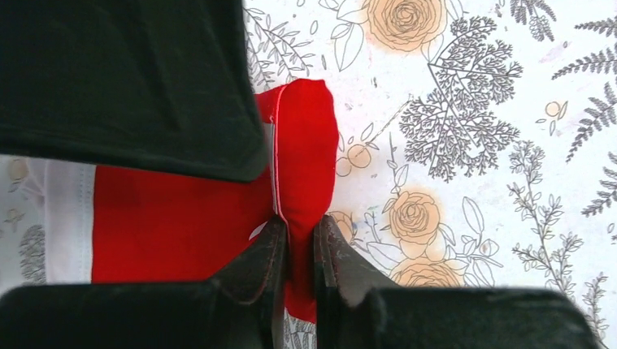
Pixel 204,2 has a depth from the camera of 7.5 cm.
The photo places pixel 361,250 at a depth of 18.2 cm.
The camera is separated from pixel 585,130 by 17.7 cm.
